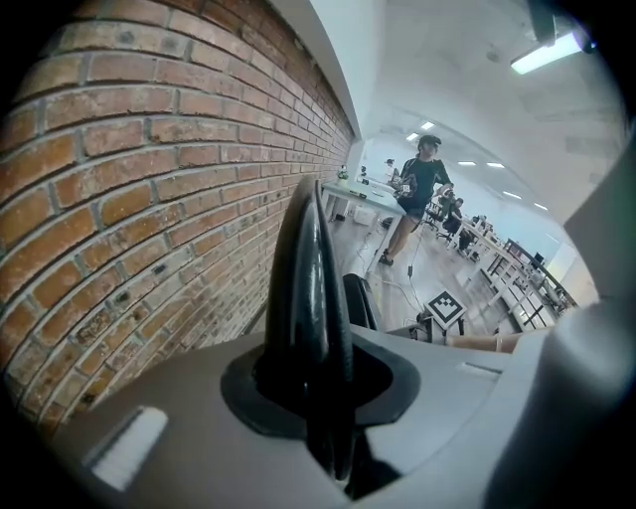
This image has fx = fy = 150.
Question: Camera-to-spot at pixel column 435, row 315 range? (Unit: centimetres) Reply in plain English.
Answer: Measured from the camera, the spot at pixel column 435, row 315 is 22.5 cm away.

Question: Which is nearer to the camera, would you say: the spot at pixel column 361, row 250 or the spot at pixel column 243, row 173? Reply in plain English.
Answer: Weighing the spot at pixel column 361, row 250 against the spot at pixel column 243, row 173 for camera distance, the nearer is the spot at pixel column 243, row 173.

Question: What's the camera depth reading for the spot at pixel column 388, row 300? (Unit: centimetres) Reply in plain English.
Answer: The camera sees the spot at pixel column 388, row 300 at a depth of 134.9 cm.

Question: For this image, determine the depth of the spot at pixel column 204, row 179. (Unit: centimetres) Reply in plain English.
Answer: The spot at pixel column 204, row 179 sits 30.1 cm from the camera.

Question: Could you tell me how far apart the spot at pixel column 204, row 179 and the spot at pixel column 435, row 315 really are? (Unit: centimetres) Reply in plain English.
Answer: Straight-line distance, the spot at pixel column 204, row 179 to the spot at pixel column 435, row 315: 58.6 cm.

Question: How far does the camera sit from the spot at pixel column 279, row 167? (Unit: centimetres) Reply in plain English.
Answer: The distance between the lens and the spot at pixel column 279, row 167 is 59.8 cm.

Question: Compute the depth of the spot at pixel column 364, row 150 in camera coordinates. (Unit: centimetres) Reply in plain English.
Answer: Looking through the camera, the spot at pixel column 364, row 150 is about 207.9 cm away.

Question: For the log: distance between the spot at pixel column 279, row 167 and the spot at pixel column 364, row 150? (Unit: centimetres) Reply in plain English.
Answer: A string stretched from the spot at pixel column 279, row 167 to the spot at pixel column 364, row 150 would measure 214.2 cm.

